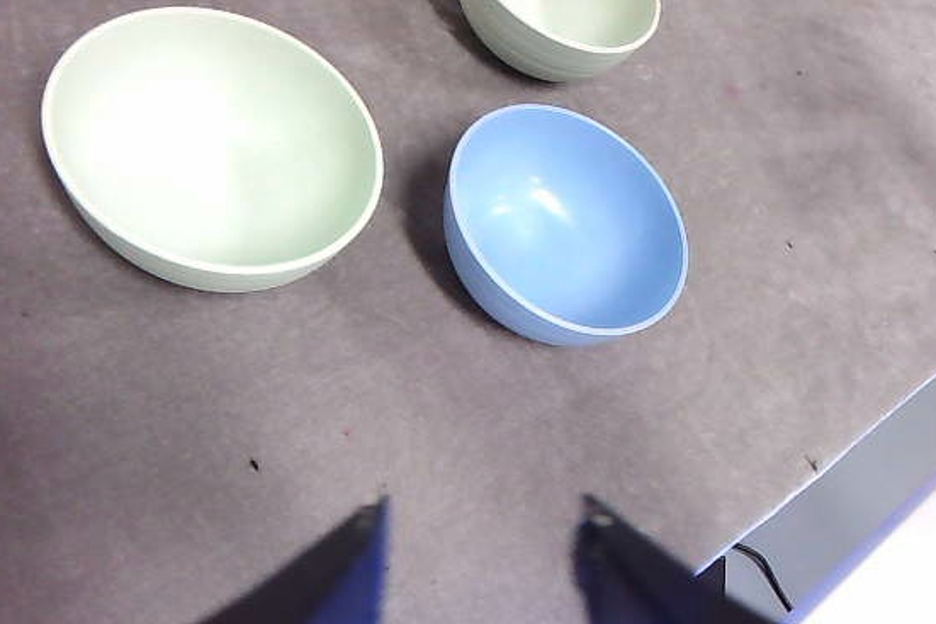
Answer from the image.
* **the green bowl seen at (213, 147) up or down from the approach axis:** up
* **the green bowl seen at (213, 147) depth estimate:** 0.38 m
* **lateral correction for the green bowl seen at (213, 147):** 0.13 m to the left
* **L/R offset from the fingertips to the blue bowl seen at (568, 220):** 0.05 m to the right
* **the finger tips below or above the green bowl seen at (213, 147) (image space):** below
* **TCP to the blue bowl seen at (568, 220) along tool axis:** 0.35 m
